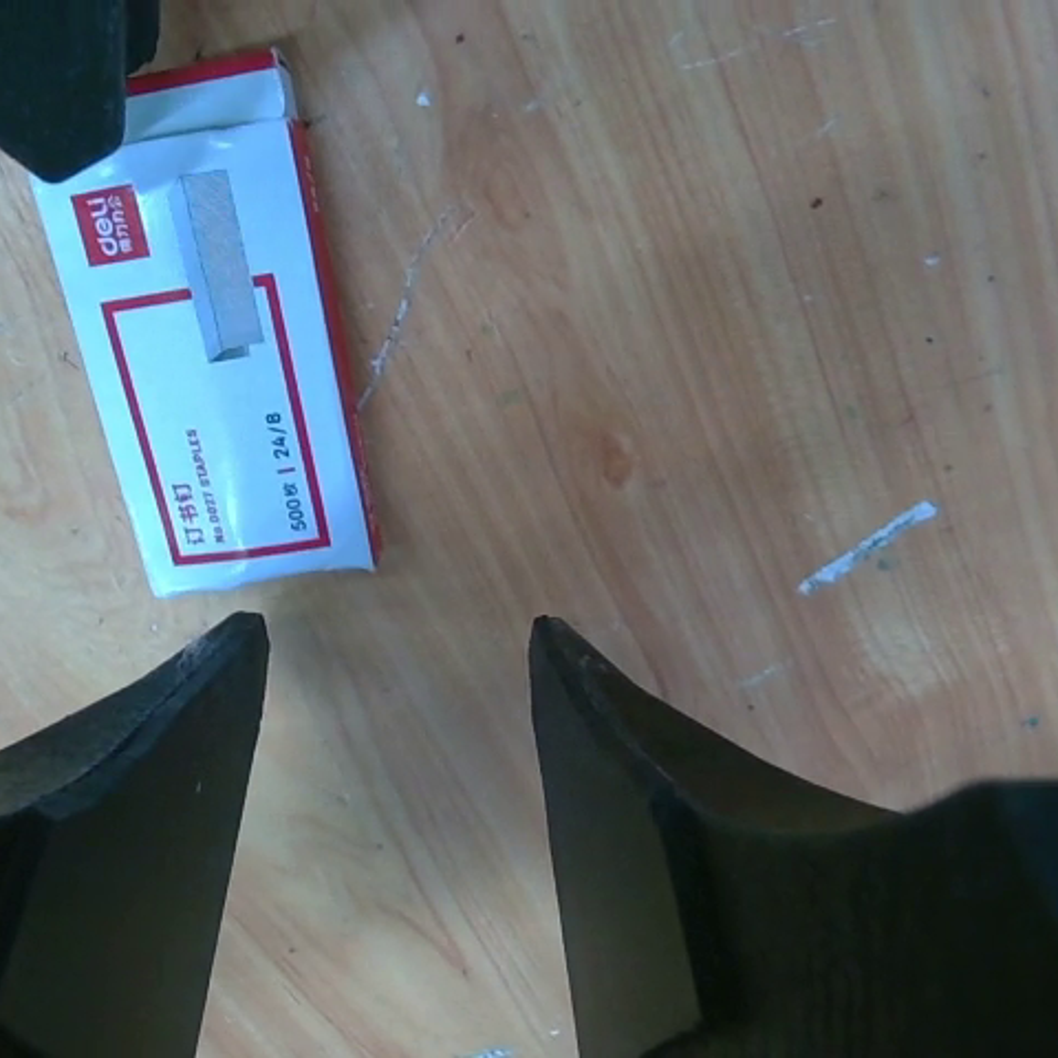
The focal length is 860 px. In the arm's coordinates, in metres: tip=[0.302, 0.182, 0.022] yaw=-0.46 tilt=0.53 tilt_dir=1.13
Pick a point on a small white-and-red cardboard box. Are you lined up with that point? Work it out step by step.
Small white-and-red cardboard box: pixel (186, 241)
Spot straight below the gripper: (397, 616)
Gap right in the image ≈ -0.029 m
Gap up in the image ≈ 0.065 m
Image right, in the arm's axes = (cos(yaw), sin(yaw)) = (cos(-0.46), sin(-0.46)) = (0.896, -0.444)
Image up, in the arm's axes = (-sin(yaw), cos(yaw)) = (0.444, 0.896)
Move = gap right * image right + gap up * image up = -0.029 * (0.896, -0.444) + 0.065 * (0.444, 0.896) = (0.003, 0.071) m
Target = tip + move = (0.302, 0.182) + (0.003, 0.071) = (0.305, 0.253) m
Length of the move = sqrt(0.003^2 + 0.071^2) = 0.071 m
Lined up (within 0.02 m)? 0.071 >= 0.02, so no
